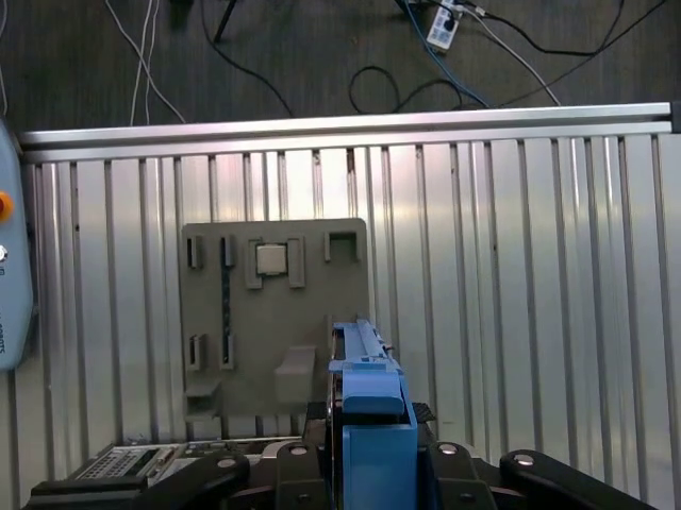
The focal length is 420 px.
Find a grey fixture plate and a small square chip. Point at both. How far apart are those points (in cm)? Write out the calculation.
Grey fixture plate: at (278, 309), depth: about 47.3 cm
Small square chip: at (268, 259), depth: about 46.6 cm
Gap in the image plane: about 5.7 cm
Depth gap = 47.3 - 46.6 = 0.7 cm
Total distance = sqrt(gap in the image plane^2 + depth gap^2) = sqrt(5.7^2 + 0.7^2) = 5.7 cm
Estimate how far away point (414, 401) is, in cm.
48.2
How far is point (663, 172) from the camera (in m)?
0.492
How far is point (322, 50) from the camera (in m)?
1.337
